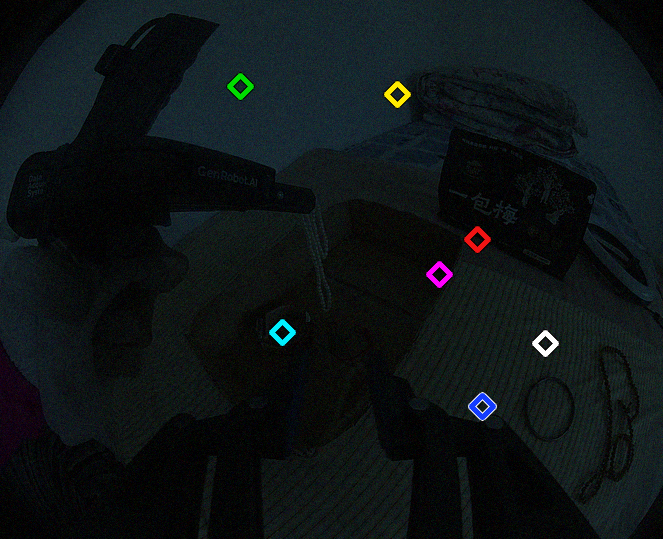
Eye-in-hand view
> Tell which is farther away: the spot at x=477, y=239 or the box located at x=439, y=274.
The spot at x=477, y=239 sits farther back.
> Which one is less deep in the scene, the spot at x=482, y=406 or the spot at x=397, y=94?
The spot at x=482, y=406, it seems.
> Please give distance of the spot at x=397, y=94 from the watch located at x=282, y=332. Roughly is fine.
Roughly 101 centimeters.
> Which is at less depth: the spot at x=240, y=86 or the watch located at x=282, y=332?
Closer: the watch located at x=282, y=332
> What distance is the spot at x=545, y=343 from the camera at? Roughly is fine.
Maybe 21 centimeters.
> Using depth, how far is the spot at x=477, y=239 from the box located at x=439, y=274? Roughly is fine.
Around 12 centimeters, point to point.
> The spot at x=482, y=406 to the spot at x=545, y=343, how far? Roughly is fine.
Around 11 centimeters, point to point.
